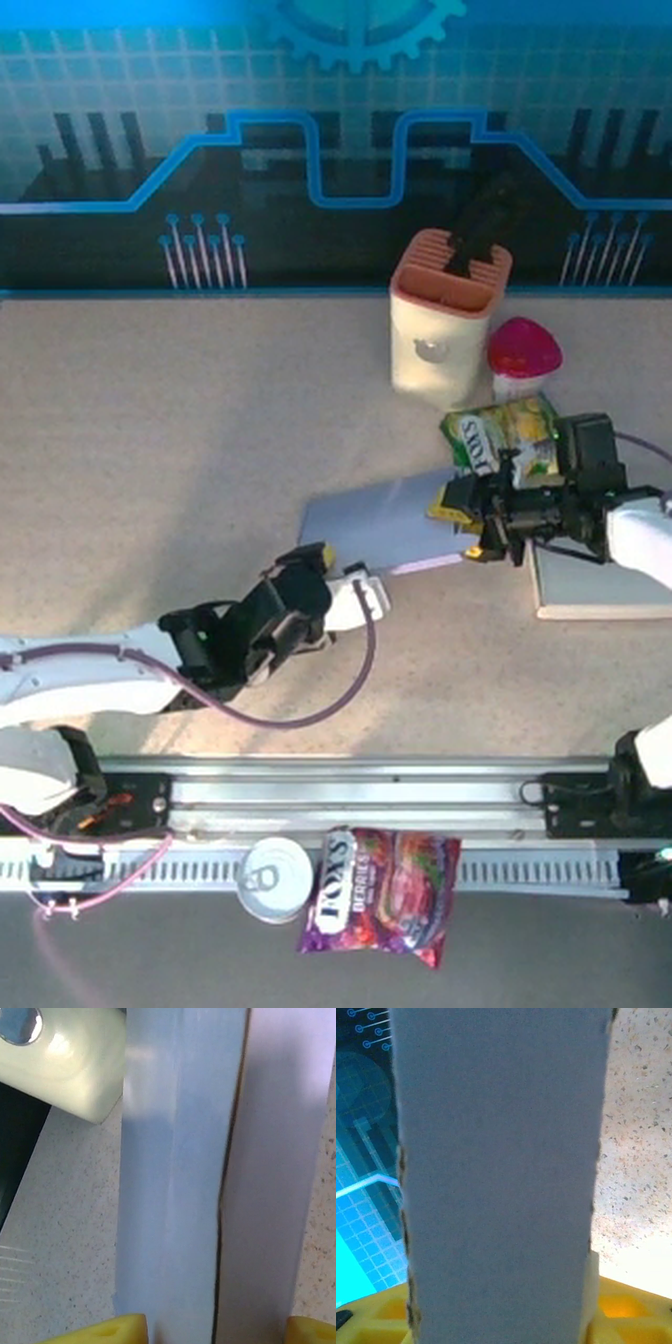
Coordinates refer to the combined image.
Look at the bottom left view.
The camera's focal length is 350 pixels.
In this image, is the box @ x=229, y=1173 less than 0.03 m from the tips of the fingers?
no
